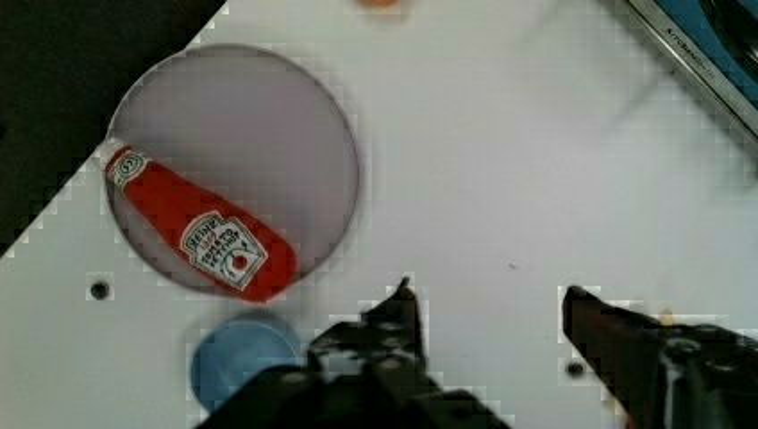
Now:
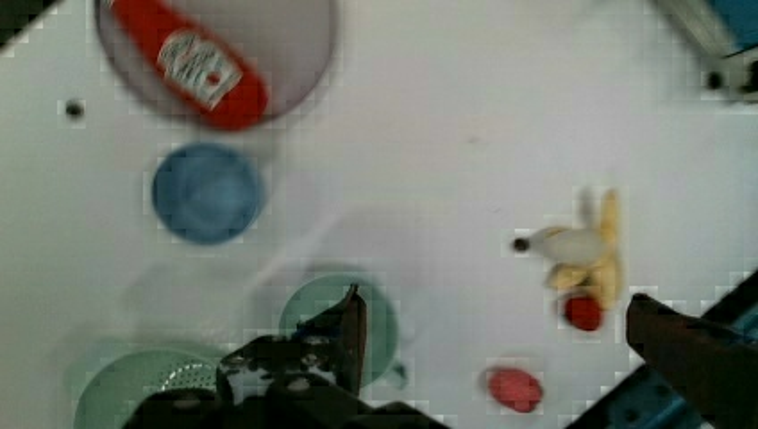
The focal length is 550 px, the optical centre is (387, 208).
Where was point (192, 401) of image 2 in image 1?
on the gripper
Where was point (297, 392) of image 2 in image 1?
on the gripper
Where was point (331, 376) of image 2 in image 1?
on the gripper
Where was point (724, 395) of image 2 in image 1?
on the gripper
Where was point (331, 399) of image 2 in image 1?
on the gripper
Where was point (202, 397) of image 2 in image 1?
on the gripper
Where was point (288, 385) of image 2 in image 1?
on the gripper
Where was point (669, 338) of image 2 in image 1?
on the gripper
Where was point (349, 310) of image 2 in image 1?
on the gripper
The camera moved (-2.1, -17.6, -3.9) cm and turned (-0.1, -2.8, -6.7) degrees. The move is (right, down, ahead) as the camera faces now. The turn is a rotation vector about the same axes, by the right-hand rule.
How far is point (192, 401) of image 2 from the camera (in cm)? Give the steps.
Same point in image 1: it moves with the camera, so can't triangulate
Depth by eye ≈ 9.4 cm
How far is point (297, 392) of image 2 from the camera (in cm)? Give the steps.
Same point in image 1: it moves with the camera, so can't triangulate
Depth by eye ≈ 9.9 cm
